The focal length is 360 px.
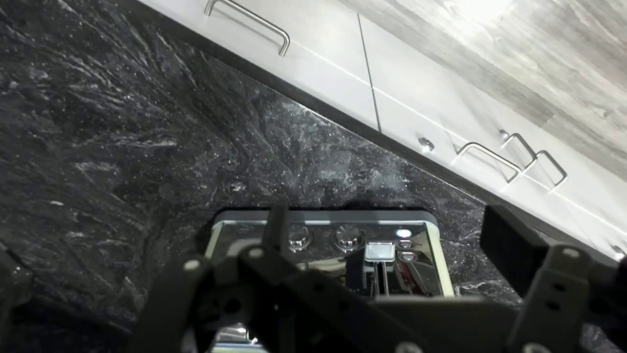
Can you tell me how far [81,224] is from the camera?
0.481 m

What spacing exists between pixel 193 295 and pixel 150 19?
1.011ft

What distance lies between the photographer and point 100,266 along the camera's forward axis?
52.9cm

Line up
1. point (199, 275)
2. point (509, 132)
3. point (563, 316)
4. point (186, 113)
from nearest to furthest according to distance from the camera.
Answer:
point (563, 316) → point (199, 275) → point (186, 113) → point (509, 132)

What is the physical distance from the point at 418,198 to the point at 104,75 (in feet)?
1.186

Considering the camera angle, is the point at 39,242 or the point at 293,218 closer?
the point at 293,218

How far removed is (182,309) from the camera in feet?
0.292

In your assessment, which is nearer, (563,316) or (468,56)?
(563,316)

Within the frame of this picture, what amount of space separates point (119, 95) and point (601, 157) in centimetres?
162.8

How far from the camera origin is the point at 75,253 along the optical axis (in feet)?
1.696

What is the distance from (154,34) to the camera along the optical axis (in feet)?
1.075

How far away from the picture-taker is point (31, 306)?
1.967 ft

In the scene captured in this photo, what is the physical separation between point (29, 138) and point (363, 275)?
15.85 inches

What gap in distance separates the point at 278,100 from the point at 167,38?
11.4 centimetres

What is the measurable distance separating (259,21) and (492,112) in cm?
76.5

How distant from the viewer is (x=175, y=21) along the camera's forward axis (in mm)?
325

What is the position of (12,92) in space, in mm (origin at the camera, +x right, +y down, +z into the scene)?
(-315, -88, 373)

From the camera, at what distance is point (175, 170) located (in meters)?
0.417

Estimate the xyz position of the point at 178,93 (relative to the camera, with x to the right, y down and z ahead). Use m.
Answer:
(-0.139, -0.084, 0.361)

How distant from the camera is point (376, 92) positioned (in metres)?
0.539

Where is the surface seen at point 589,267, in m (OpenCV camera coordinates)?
(0.083, 0.027, 0.109)

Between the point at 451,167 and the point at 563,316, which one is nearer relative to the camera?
the point at 563,316

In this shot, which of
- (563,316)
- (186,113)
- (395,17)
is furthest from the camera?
(395,17)
